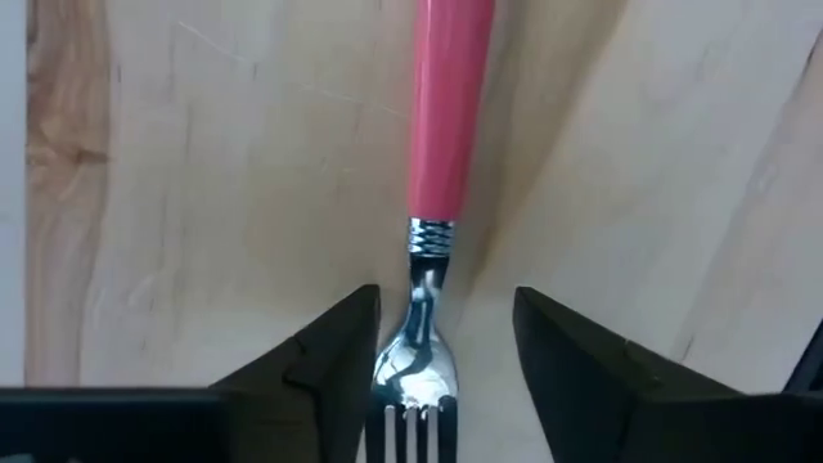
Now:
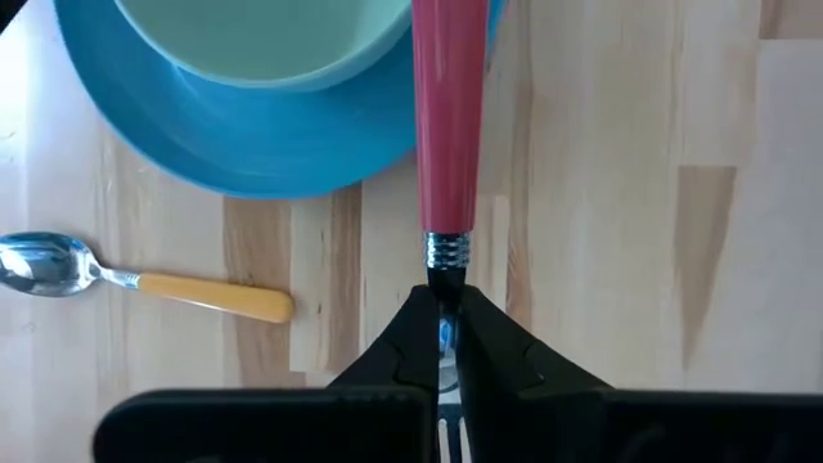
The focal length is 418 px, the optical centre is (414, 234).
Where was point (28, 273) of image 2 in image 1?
out of view
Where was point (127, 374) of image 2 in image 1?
out of view
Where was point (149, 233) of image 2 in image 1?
out of view
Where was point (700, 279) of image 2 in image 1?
[559, 96]
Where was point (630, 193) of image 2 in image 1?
out of view
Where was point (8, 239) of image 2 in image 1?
out of view
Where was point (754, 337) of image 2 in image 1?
[622, 250]
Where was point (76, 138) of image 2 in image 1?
out of view
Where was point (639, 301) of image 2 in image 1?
[407, 121]
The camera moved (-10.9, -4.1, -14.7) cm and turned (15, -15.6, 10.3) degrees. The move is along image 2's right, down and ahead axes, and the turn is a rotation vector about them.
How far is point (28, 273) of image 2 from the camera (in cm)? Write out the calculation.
Match in image 1: out of view, so can't triangulate
Depth ≈ 25.3 cm
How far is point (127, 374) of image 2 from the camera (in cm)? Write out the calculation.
Match in image 1: out of view, so can't triangulate
Depth ≈ 27.0 cm
